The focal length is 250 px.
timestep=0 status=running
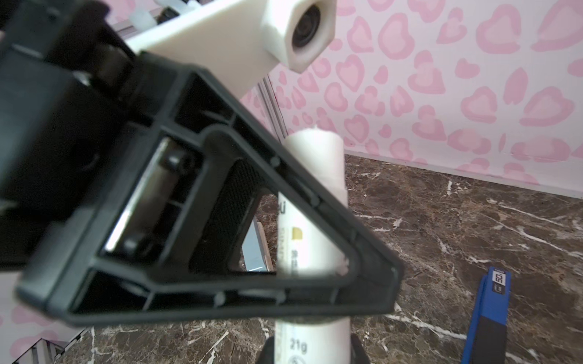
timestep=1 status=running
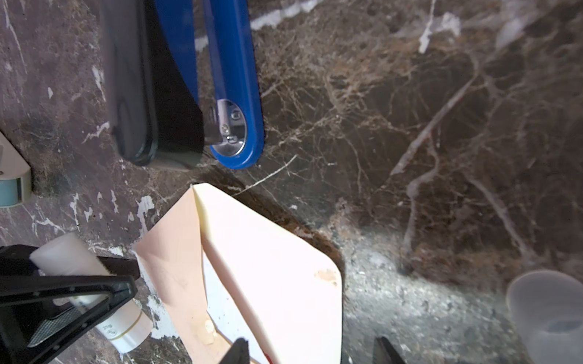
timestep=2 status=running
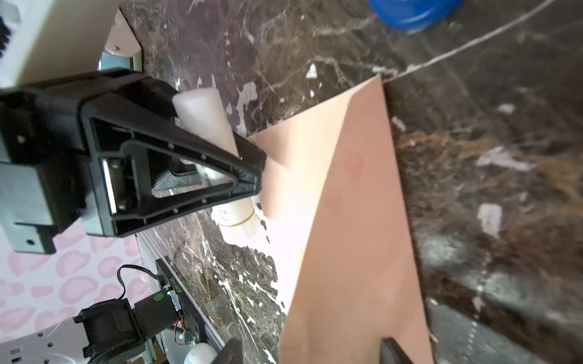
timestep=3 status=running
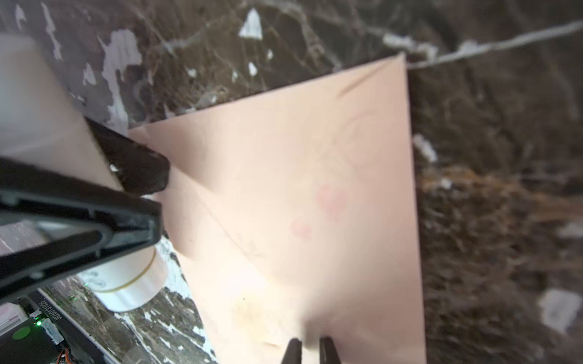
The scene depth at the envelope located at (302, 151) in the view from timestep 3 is 7 cm.
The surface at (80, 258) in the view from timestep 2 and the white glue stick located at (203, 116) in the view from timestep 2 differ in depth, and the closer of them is the white glue stick located at (203, 116) in the view from timestep 2.
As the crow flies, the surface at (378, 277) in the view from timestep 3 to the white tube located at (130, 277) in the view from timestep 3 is 9 cm.
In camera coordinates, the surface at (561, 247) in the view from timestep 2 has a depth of 7 cm.
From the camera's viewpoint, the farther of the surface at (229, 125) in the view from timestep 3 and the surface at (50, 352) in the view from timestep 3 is the surface at (50, 352) in the view from timestep 3.
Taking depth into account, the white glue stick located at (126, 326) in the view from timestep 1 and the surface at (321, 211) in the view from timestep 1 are 17 cm apart.
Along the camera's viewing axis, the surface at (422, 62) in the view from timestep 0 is 45 cm out.
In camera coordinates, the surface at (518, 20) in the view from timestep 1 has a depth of 8 cm.
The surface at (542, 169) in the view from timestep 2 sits 7 cm from the camera.
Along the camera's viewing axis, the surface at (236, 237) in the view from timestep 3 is 10 cm out.
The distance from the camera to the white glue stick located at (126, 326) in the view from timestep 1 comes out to 19 cm.
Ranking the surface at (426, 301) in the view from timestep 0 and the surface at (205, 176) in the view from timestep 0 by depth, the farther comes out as the surface at (426, 301) in the view from timestep 0.
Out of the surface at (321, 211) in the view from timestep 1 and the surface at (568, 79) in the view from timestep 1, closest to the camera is the surface at (568, 79) in the view from timestep 1.
